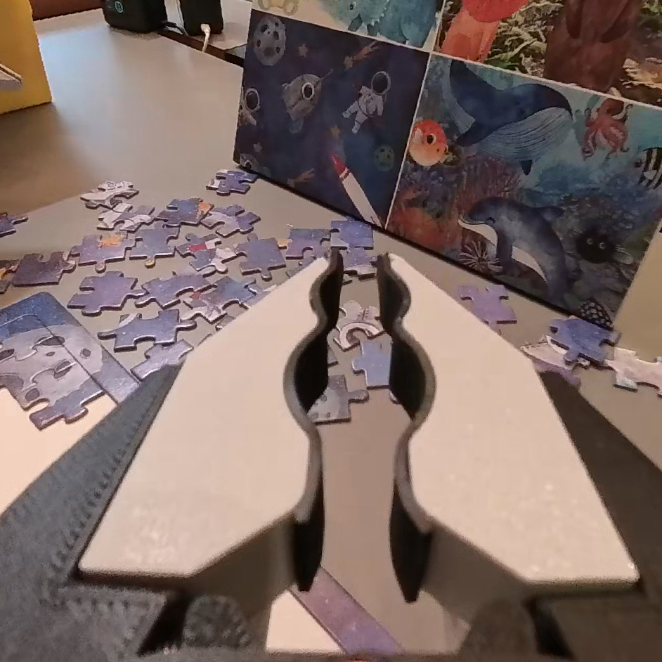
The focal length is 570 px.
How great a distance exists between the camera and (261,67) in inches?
15.73

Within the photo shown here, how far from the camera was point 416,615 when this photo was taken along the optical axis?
0.652ft

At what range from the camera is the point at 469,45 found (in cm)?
30.4

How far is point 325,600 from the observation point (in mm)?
204

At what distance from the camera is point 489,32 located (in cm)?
29.5

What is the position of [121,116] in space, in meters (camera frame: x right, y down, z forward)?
(-0.189, -0.198, 0.522)

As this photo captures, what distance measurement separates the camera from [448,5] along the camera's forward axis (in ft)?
1.003

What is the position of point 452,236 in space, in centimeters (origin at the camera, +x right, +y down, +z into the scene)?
(7.6, -5.9, 34.0)

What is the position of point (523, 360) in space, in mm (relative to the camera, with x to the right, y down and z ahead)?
(33, 5, 95)

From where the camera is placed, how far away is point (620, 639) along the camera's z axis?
0.058m

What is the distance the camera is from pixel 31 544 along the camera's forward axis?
0.230ft

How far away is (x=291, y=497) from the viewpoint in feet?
0.242
